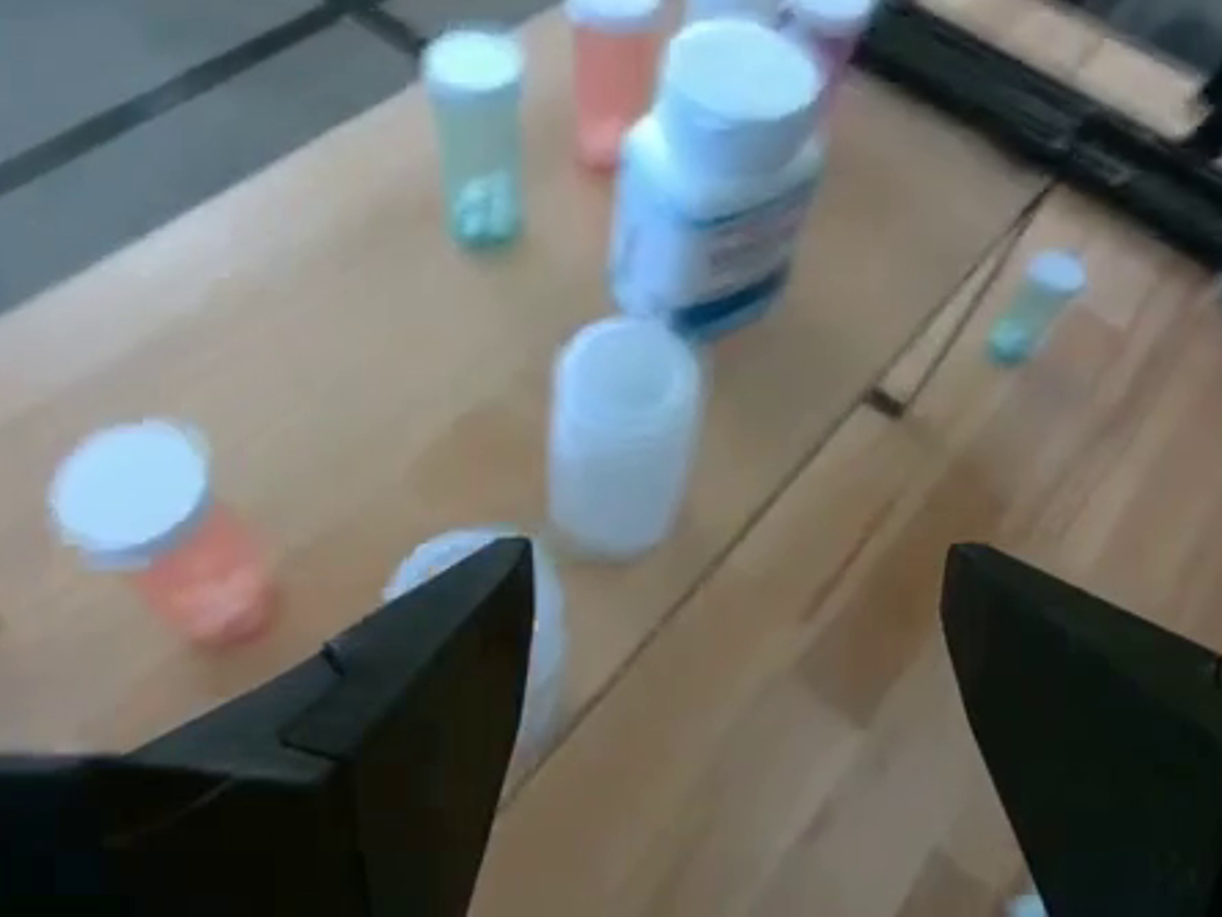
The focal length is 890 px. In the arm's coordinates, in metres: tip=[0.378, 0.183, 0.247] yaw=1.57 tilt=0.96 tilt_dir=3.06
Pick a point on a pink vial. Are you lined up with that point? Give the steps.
Pink vial: at (149, 528)
Spot straight below the gripper: (625, 885)
Offset right in the image ≈ -0.100 m
Offset up in the image ≈ 0.029 m
Image right, in the arm's axes = (cos(yaw), sin(yaw)) = (cos(1.57), sin(1.57)) = (0.001, 1.000)
Image up, in the arm's axes = (-sin(yaw), cos(yaw)) = (-1.000, 0.001)
Move = offset right × image right + offset up × image up = -0.100 × (0.001, 1.000) + 0.029 × (-1.000, 0.001) = (-0.029, -0.100) m
Goal = tip + move = (0.378, 0.183) + (-0.029, -0.100) = (0.349, 0.083) m
Length of the move = √((-0.029)² + (-0.100)²) = 0.104 m
Lined up (within 0.02 m)? 0.104 ≥ 0.02, so no
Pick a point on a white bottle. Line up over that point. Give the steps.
White bottle: at (720, 152)
Spot straight below the gripper: (625, 885)
Offset right in the image ≈ 0.004 m
Offset up in the image ≈ 0.130 m
Image right, in the arm's axes = (cos(yaw), sin(yaw)) = (cos(1.57), sin(1.57)) = (0.001, 1.000)
Image up, in the arm's axes = (-sin(yaw), cos(yaw)) = (-1.000, 0.001)
Move = offset right × image right + offset up × image up = 0.004 × (0.001, 1.000) + 0.130 × (-1.000, 0.001) = (-0.130, 0.004) m
Goal = tip + move = (0.378, 0.183) + (-0.130, 0.004) = (0.248, 0.187) m
Length of the move = √((-0.130)² + 0.004²) = 0.130 m
Lined up before the move (within 0.02 m)? 0.130 ≥ 0.02, so no
